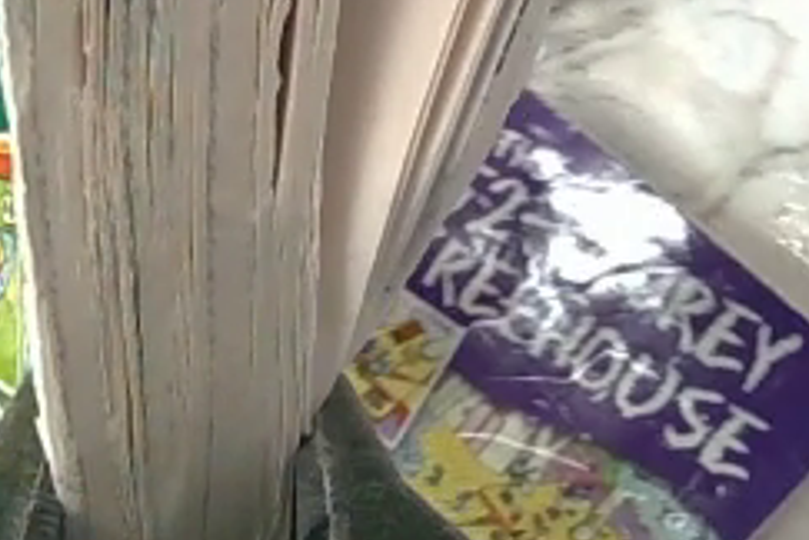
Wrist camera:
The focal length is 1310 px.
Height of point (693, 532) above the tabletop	2.7 centimetres.
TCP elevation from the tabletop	21.6 centimetres.
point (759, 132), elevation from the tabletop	0.0 centimetres.
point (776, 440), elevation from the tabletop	2.3 centimetres.
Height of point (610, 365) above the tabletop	2.9 centimetres.
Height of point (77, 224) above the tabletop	25.4 centimetres.
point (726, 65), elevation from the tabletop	0.0 centimetres.
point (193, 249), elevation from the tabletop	24.5 centimetres.
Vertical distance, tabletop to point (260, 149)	24.1 centimetres.
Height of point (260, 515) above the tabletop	23.3 centimetres.
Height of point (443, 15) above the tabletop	22.5 centimetres.
